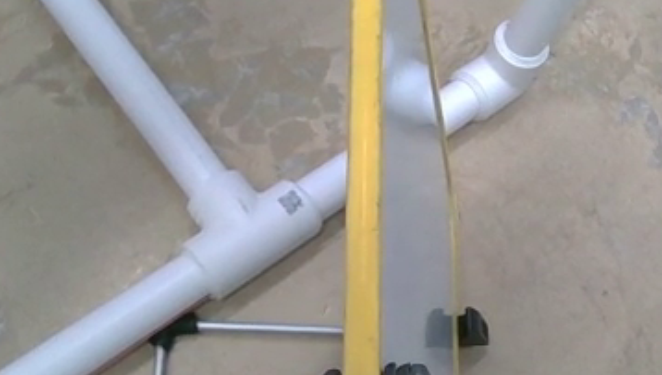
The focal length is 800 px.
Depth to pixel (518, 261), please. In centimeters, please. ~45.0 centimeters
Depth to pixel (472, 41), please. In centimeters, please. ~51.1 centimeters
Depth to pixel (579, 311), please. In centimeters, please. ~44.3 centimeters
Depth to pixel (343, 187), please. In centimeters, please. ~43.9 centimeters
